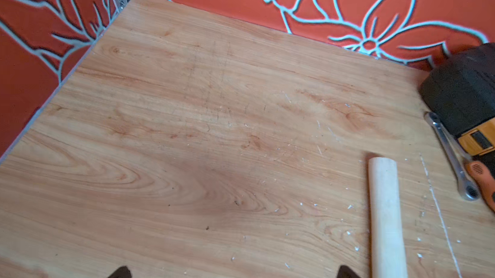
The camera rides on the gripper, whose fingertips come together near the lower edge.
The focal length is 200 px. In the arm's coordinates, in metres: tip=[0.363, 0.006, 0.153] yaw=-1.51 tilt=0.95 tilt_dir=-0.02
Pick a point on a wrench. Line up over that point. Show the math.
Wrench: at (469, 192)
Where the gripper would land: (220, 275)
Offset right in the image ≈ 0.345 m
Offset up in the image ≈ 0.094 m
Image right, in the arm's axes = (cos(yaw), sin(yaw)) = (cos(-1.51), sin(-1.51)) = (0.061, -0.998)
Image up, in the arm's axes = (-sin(yaw), cos(yaw)) = (0.998, 0.061)
Move = offset right × image right + offset up × image up = 0.345 × (0.061, -0.998) + 0.094 × (0.998, 0.061) = (0.115, -0.339) m
New position = tip + move = (0.363, 0.006) + (0.115, -0.339) = (0.478, -0.333) m
Distance to move = √(0.115² + (-0.339)²) = 0.358 m
Already lined up (within 0.02 m)? 0.358 ≥ 0.02, so no
